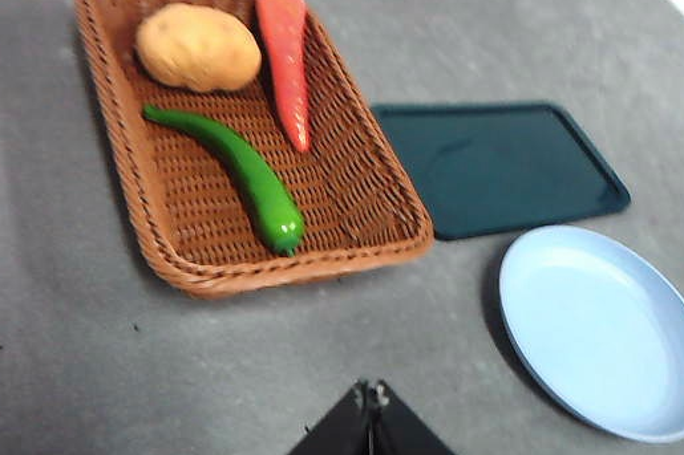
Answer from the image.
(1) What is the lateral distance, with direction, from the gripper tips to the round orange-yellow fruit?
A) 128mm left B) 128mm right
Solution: A
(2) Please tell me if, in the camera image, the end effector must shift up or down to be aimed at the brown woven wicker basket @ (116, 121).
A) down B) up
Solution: B
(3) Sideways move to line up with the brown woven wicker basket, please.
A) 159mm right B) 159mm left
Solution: B
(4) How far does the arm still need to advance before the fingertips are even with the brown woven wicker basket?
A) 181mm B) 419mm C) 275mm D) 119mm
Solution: C
